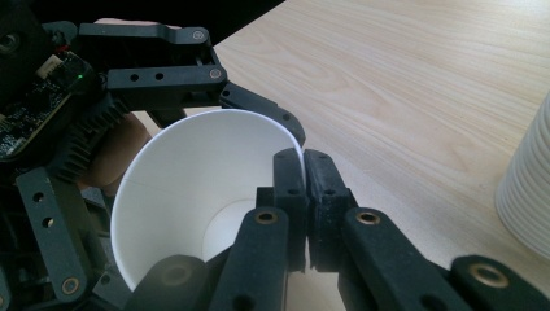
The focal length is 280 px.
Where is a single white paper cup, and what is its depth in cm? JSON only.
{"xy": [188, 180], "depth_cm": 10.8}
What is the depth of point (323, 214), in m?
0.075
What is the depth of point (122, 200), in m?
0.085
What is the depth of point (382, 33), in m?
0.322
